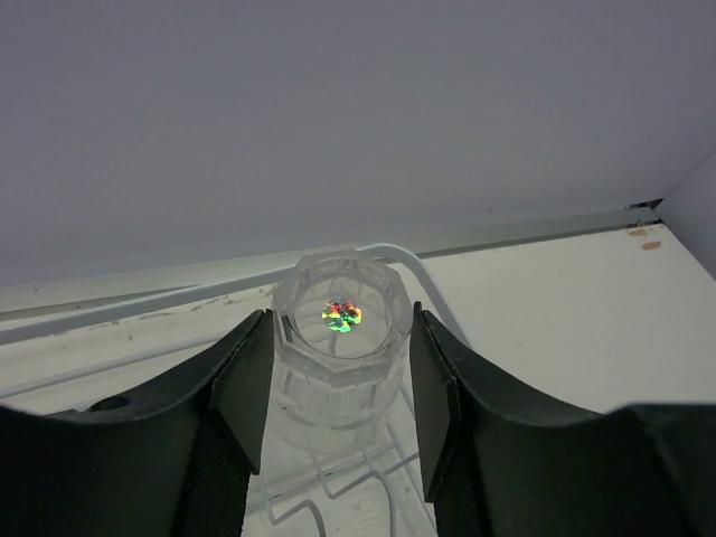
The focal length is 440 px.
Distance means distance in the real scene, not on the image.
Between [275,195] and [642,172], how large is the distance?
402 mm

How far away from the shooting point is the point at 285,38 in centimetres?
22.8

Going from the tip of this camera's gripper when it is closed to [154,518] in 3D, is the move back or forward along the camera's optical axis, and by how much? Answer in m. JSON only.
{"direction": "back", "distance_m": 0.101}

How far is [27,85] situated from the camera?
0.206 m

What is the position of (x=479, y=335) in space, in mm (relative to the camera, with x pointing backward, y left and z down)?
(-347, -91, 50)

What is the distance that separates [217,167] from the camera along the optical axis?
0.282 m

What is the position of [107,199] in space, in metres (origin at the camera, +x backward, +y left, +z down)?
(-0.274, 0.163, -0.046)

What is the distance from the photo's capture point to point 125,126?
239mm

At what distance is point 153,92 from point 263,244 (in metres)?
0.152

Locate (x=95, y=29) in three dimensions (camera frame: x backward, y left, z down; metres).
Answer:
(-0.196, 0.123, -0.110)

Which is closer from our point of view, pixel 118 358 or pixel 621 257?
pixel 118 358

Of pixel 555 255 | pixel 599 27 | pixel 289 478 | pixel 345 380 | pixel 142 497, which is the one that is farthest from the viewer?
pixel 555 255

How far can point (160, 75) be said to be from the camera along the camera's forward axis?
0.728 feet

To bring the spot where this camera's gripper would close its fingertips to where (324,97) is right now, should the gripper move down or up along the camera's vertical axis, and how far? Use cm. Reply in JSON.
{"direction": "up", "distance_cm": 13.1}

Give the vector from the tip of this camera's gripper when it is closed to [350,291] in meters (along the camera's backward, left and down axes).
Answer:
(-0.002, -0.003, -0.018)

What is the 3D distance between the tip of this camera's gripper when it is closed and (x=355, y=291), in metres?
0.018

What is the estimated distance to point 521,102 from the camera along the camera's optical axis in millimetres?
324

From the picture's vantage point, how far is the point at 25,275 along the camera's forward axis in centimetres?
30.1

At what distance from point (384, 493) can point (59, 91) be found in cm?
27.9

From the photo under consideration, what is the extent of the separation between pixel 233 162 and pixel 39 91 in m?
0.105

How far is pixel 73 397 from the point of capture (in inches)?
10.15

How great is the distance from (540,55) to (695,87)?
192mm

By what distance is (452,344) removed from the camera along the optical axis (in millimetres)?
116

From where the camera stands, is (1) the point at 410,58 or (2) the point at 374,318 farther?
(1) the point at 410,58

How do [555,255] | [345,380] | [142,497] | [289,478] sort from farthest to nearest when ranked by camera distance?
[555,255] → [345,380] → [289,478] → [142,497]

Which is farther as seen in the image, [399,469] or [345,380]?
[345,380]

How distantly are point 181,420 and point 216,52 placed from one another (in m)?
0.212
